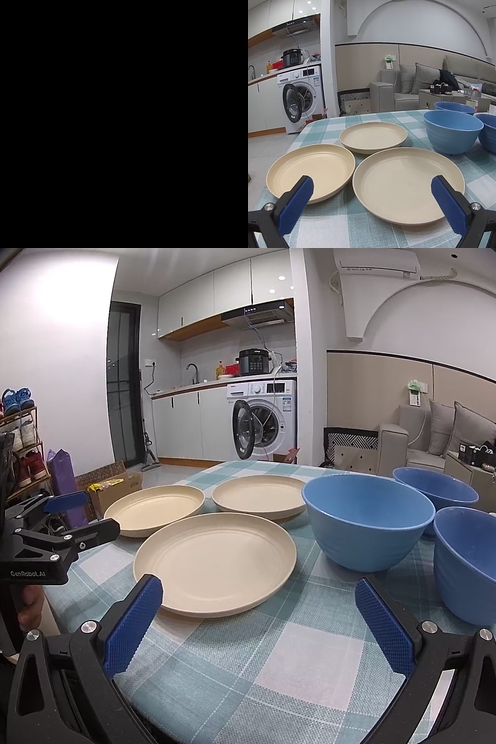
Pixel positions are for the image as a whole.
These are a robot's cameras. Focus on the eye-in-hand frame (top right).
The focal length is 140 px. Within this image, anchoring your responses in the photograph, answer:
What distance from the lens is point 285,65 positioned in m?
1.514

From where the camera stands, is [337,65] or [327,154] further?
[337,65]

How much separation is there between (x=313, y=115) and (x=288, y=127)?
1.332ft

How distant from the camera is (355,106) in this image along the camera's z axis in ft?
7.624

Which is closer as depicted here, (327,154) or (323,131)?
(327,154)

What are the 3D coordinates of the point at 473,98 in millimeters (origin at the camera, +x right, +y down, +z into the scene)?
(802, -219, 894)

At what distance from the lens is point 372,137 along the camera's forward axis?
0.436m

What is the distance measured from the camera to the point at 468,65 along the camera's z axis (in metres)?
2.216

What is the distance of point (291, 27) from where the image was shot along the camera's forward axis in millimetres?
1525

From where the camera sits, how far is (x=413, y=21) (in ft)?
6.460

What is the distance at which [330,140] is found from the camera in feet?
1.424

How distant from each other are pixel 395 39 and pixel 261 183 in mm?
2635

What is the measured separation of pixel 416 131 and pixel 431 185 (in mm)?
377

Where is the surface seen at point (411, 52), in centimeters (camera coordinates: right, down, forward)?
(66.6, -124.9, 214.4)

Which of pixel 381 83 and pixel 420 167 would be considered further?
pixel 381 83

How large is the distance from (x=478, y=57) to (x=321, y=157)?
143.25 inches

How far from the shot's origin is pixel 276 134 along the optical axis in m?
1.746

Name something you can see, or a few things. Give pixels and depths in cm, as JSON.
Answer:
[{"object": "checked tablecloth", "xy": [337, 226], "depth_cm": 15.7}, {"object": "washing machine", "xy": [300, 101], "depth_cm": 133.9}, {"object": "grey sofa", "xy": [408, 91], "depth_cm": 202.7}]
